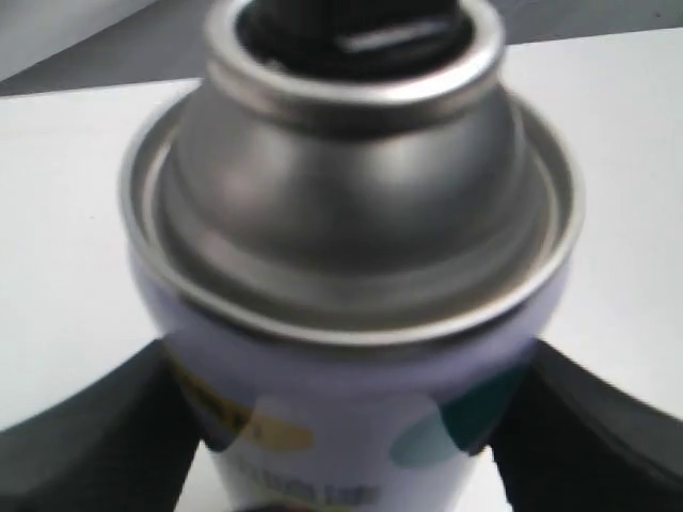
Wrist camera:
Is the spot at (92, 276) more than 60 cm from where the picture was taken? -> no
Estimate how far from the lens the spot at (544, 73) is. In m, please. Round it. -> Estimated at 0.32 m.
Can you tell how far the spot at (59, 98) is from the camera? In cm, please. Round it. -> Looks like 33 cm.
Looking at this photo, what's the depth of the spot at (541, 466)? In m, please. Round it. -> Roughly 0.09 m.
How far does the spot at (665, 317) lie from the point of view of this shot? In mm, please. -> Somewhere near 215 mm.
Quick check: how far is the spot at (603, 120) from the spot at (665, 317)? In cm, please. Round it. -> ~12 cm
